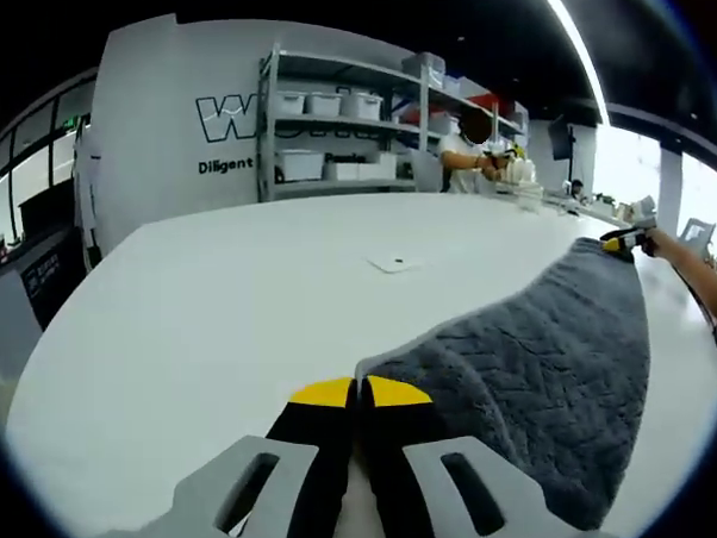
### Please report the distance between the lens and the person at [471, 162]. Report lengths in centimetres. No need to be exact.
roughly 125 centimetres

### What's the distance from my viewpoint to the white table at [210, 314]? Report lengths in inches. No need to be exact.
roughly 8 inches

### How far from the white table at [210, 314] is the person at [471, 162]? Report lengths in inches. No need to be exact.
roughly 58 inches

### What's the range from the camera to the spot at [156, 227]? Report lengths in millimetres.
roughly 503 millimetres

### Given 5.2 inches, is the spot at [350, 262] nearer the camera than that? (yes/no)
no

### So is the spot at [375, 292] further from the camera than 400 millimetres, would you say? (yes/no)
no

